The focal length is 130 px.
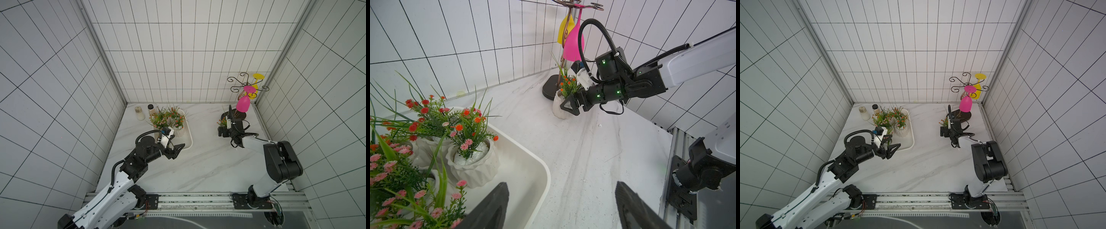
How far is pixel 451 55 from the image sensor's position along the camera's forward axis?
43.5 centimetres

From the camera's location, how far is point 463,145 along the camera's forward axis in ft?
0.689

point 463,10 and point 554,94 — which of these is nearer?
point 463,10

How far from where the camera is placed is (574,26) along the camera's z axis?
1.605ft

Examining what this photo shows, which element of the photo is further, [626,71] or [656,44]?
[656,44]

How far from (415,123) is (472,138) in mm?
84

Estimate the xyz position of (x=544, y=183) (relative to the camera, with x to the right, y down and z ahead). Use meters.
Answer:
(-0.033, 0.139, 0.281)

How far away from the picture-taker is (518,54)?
0.622m

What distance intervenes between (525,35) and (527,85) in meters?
0.212

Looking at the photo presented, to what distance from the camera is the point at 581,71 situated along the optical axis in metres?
0.397

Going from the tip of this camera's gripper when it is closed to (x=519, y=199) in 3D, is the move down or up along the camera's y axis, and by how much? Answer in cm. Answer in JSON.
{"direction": "down", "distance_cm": 13.1}

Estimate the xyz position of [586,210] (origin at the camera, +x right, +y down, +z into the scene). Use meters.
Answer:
(0.063, 0.215, 0.307)

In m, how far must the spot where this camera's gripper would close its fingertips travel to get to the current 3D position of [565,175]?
0.281

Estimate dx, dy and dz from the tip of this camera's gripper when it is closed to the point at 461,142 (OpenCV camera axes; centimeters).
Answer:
(-18.0, -0.3, 14.0)

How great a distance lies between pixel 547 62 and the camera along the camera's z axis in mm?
802

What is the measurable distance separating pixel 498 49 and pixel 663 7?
0.690 m

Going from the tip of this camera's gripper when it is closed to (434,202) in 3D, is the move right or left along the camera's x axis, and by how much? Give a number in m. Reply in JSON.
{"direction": "left", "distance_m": 0.164}

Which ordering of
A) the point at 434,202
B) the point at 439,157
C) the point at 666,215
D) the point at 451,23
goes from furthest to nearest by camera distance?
the point at 451,23, the point at 666,215, the point at 439,157, the point at 434,202

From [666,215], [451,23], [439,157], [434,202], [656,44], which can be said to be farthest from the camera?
[656,44]

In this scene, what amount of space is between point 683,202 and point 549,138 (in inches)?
16.34

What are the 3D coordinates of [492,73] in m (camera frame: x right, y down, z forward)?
(-0.300, -0.172, 0.574)

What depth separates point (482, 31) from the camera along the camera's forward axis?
0.465m

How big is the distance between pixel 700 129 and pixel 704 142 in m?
0.327

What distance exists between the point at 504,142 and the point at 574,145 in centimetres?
22.1

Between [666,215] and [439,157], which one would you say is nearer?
[439,157]

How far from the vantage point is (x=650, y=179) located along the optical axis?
1.318ft

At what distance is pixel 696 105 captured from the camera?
54.8cm
